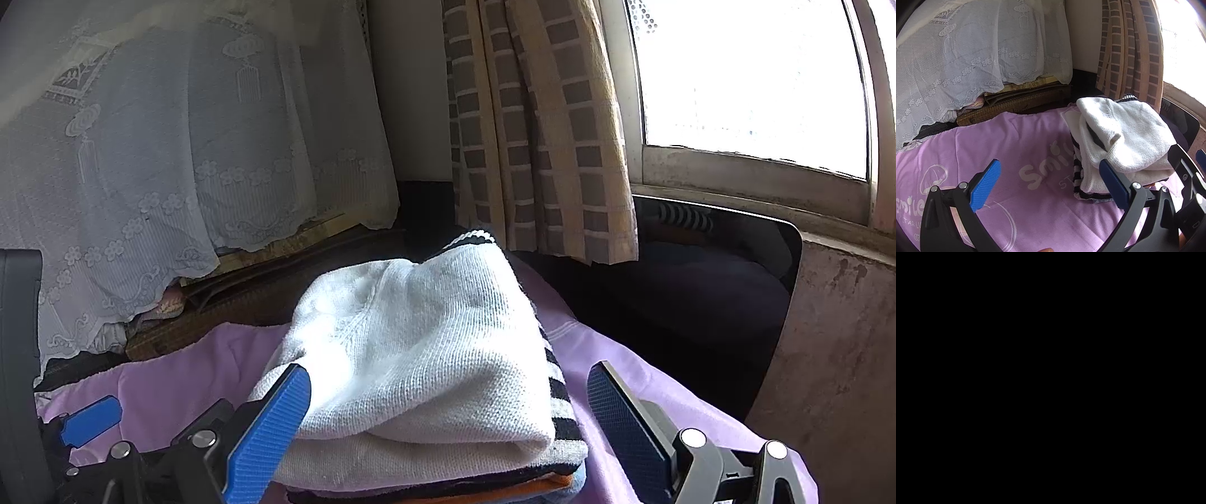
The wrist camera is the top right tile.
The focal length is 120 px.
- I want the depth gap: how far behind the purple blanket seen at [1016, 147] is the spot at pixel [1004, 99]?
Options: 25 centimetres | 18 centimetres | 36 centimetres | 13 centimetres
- 25 centimetres
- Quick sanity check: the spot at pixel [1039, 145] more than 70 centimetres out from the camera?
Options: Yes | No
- No
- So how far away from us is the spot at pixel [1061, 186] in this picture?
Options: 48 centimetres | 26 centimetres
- 26 centimetres
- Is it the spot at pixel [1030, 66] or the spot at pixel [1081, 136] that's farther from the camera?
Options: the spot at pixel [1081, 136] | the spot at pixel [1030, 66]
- the spot at pixel [1030, 66]
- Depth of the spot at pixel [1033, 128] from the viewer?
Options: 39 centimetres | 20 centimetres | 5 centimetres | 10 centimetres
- 39 centimetres
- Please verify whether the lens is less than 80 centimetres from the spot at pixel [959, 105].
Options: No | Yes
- Yes
